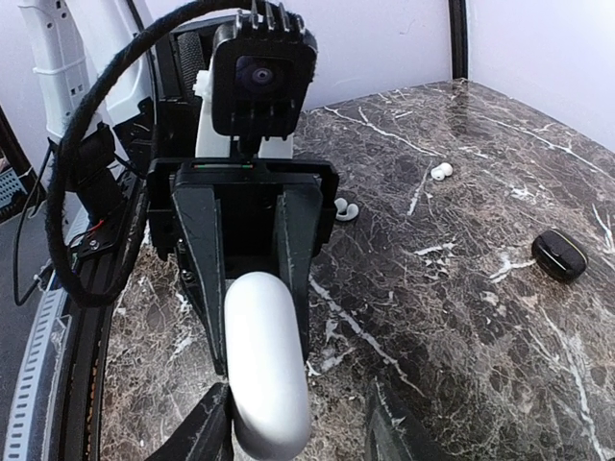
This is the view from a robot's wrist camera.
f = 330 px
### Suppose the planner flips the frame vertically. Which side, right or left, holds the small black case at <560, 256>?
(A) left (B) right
(B)

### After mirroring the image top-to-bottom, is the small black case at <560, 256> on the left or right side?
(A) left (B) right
(B)

